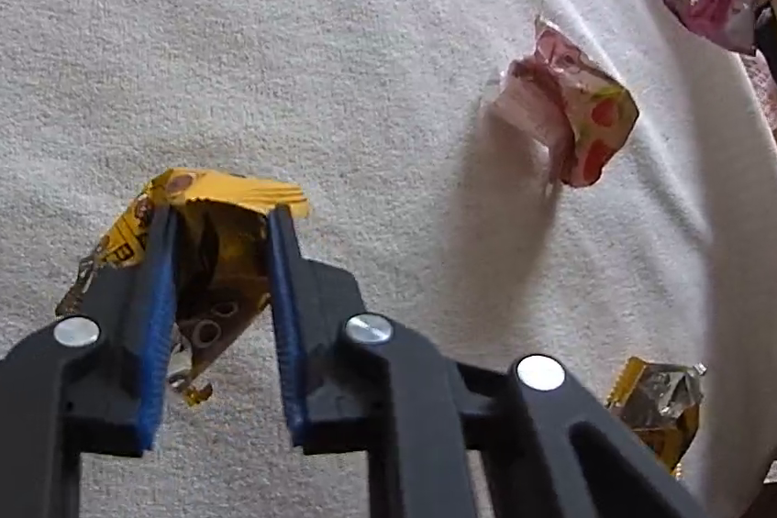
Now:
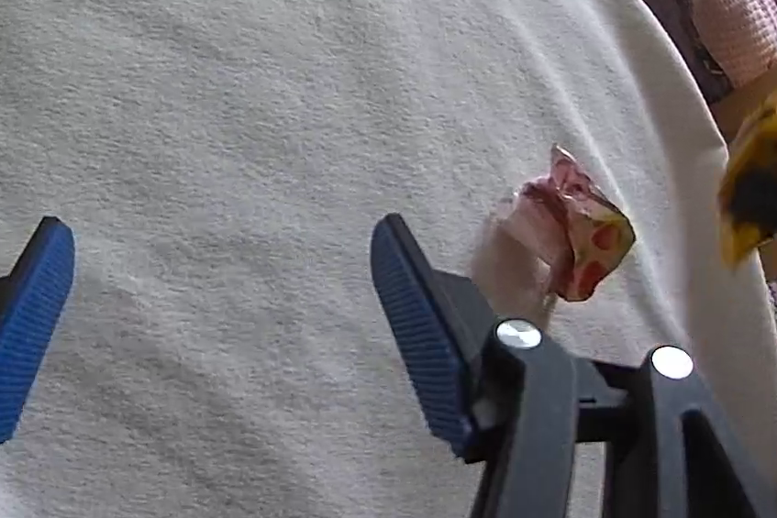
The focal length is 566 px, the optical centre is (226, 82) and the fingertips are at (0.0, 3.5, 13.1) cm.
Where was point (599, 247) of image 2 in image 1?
[600, 124]
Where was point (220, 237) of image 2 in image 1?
[174, 143]
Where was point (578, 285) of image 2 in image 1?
[583, 169]
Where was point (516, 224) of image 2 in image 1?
[506, 106]
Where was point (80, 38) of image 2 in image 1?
out of view
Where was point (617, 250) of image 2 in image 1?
[621, 127]
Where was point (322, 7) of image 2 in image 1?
out of view
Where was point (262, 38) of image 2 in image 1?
out of view
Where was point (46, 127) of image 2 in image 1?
out of view
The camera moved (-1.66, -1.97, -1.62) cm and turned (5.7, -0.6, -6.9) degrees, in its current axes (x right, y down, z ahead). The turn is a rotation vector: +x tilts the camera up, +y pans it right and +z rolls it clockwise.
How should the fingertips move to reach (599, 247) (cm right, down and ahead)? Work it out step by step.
Match in image 1: (600, 124)
Lens distortion: too large to triangulate
Estimated depth ≈ 20.8 cm
Right of the camera ≈ 17.0 cm
Down from the camera ≈ 7.5 cm
From the fingertips = (right, down, depth) - fingertips = (17.0, 7.5, 20.8) - (0.0, 3.5, 13.1) = (17.0, 4.0, 7.7) cm
Would the fingertips close on that exact spot? no
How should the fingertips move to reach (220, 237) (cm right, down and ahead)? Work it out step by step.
Match in image 1: (174, 143)
Lens distortion: small
Without the rotation = (174, 143) rotated by (-5.7, 0.6, 6.9) degrees = (169, 194)
Disparity in x = 169 - 220 = -51 px
Pixels from centre = 169 - 226 = -57 px
Depth = (focal length · move right - pixels from centre · move ahead) / disparity = (566 · (-1.66) - (-57) · (-1.62)) / (-51) = (-939.56 - 92.34) / (-51) = -1031.9 / (-51) = 20.2 cm
Right of the camera ≈ -0.2 cm
Down from the camera ≈ 5.7 cm
From the fingertips = (right, down, depth) - fingertips = (-0.2, 5.7, 20.2) - (0.0, 3.5, 13.1) = (-0.2, 2.2, 7.1) cm
Would the fingertips close on that exact spot? no
